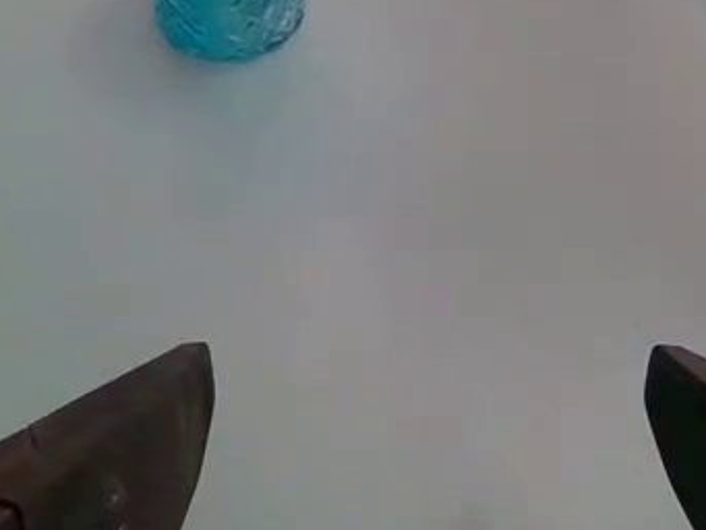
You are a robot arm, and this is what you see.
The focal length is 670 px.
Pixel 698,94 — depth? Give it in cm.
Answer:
I'd estimate 23.8 centimetres.
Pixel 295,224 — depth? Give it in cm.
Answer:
I'd estimate 21.1 centimetres.
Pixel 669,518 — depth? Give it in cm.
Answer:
I'd estimate 17.3 centimetres.
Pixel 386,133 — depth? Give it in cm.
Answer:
I'd estimate 22.7 centimetres.
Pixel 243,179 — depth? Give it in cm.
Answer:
I'd estimate 21.8 centimetres.
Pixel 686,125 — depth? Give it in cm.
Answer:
I'd estimate 23.2 centimetres.
